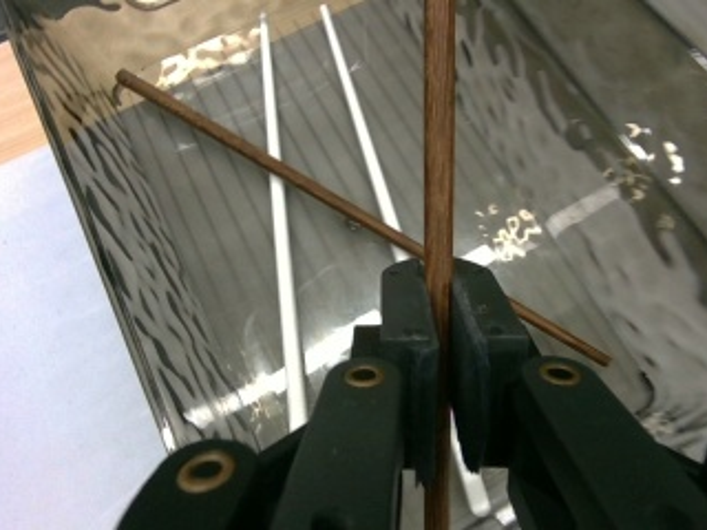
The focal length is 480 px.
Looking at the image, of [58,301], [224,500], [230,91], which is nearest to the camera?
[224,500]

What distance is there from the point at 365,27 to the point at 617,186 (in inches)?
6.24

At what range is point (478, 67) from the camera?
201mm

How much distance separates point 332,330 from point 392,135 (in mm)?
96

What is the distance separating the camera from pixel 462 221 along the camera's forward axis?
0.210 m

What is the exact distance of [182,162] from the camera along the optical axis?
0.762ft

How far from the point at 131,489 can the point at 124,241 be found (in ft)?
0.325

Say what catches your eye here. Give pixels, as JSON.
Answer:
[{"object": "brown chopstick", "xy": [438, 133]}]

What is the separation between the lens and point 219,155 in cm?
23.2

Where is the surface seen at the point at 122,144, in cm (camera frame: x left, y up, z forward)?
(10.7, 5.6, 23.2)

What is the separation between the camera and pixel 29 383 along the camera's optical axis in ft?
0.684

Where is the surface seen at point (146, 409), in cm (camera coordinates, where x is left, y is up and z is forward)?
(8.3, -5.9, 20.1)

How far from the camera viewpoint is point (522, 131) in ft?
0.621

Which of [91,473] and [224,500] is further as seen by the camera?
[91,473]

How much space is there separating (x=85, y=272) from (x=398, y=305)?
0.184 m

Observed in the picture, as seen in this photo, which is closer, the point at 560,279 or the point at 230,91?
the point at 560,279

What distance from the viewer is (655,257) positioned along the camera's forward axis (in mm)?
148

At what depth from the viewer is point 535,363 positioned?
0.072m
